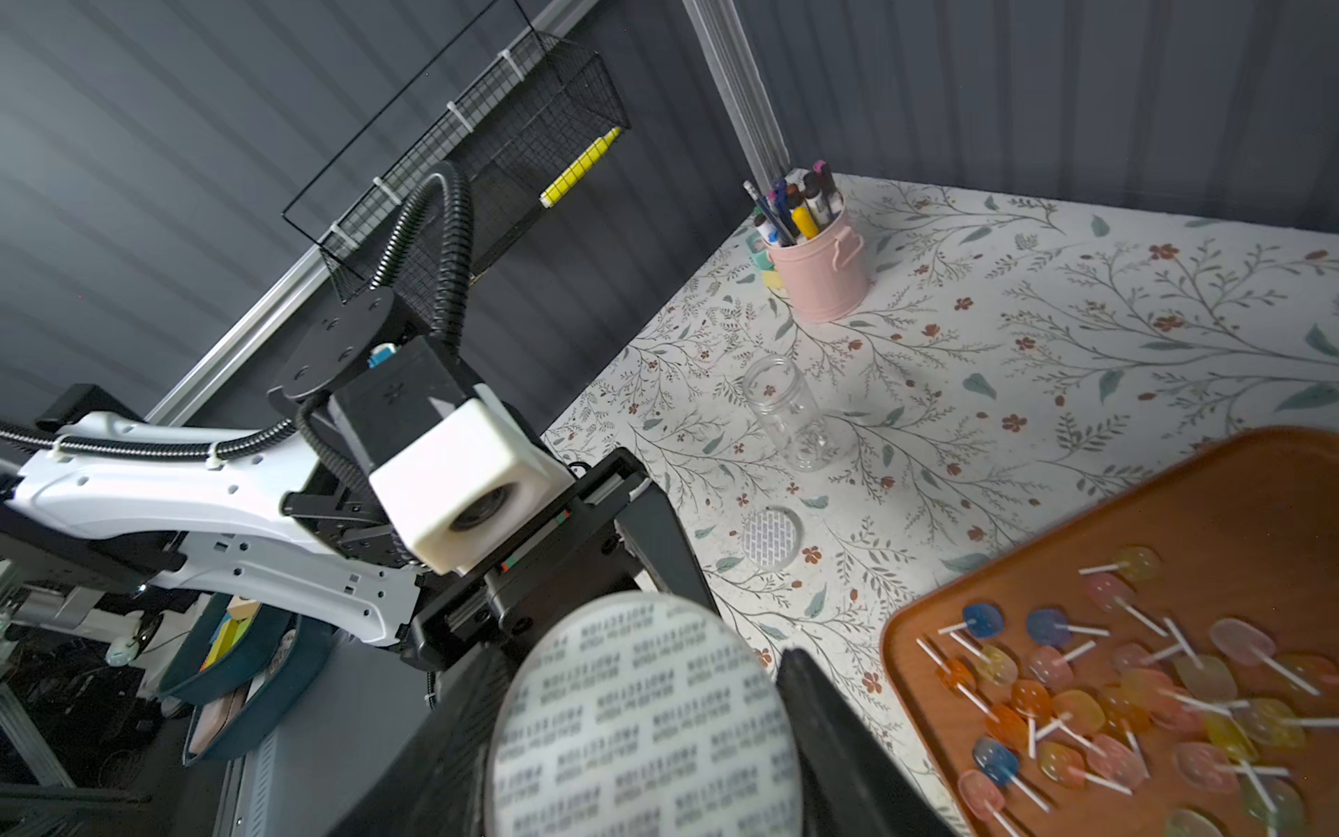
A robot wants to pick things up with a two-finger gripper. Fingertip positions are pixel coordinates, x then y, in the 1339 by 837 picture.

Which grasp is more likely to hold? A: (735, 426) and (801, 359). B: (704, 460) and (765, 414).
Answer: A

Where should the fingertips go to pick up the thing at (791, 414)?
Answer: [[741, 416], [802, 365]]

